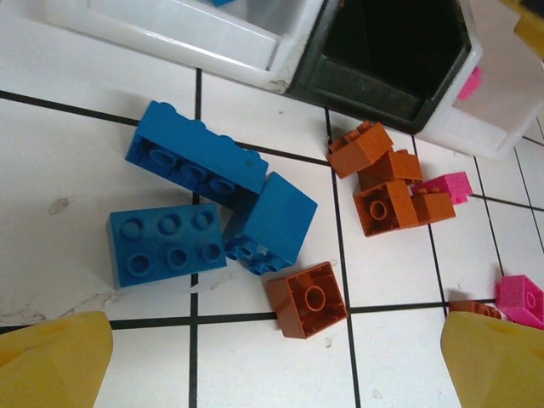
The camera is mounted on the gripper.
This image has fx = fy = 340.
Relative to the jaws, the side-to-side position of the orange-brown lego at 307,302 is 0.7 inches to the right.
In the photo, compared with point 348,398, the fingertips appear higher.
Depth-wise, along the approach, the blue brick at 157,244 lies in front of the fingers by 2.1 inches.
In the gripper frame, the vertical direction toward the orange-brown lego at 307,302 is down.
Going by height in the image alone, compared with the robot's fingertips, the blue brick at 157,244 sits higher.
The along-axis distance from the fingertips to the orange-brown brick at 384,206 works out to 5.2 inches.
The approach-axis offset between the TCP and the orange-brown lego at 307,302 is 2.5 inches.
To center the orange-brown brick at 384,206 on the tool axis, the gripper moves 2.9 inches to the right and 1.1 inches down.
